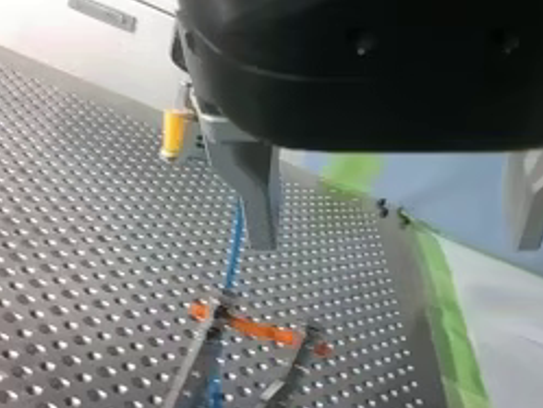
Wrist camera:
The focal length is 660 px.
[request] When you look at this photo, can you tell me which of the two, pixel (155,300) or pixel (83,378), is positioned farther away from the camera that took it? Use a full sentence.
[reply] Of pixel (155,300) and pixel (83,378), the one with the larger depth is pixel (155,300).
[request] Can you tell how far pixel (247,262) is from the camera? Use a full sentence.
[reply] The estimated depth of pixel (247,262) from the camera is 56.5 cm.
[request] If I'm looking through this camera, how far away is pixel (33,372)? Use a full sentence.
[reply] The camera sees pixel (33,372) at a depth of 36.9 cm.
